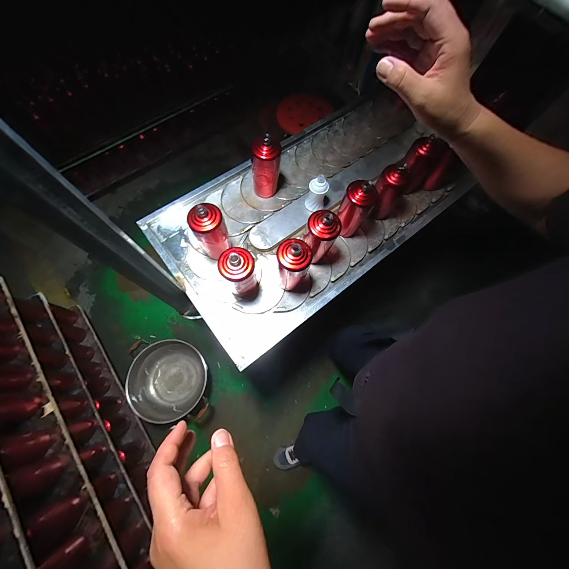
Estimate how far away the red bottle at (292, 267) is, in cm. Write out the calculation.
Edges: (291, 238), (291, 290)
True size ≈ 13.5 cm
Size in pixels = 290 - 238 = 52 px
Focal length ≈ 260 px
Depth = focal length · true size / size in pixels = 260 · 13.5 / 52 = 67.5 cm
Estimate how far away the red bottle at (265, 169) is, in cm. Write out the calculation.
Edges: (267, 132), (265, 198)
True size ≈ 19.7 cm
Size in pixels = √((267 - 265)² + (198 - 132)²) = 66 px
Depth = focal length · true size / size in pixels = 260 · 19.7 / 66 = 77.6 cm
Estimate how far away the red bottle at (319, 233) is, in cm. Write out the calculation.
Edges: (339, 219), (311, 263)
True size ≈ 14.0 cm
Size in pixels = √((339 - 311)² + (263 - 219)²) = 52 px
Depth = focal length · true size / size in pixels = 260 · 14.0 / 52 = 70.0 cm
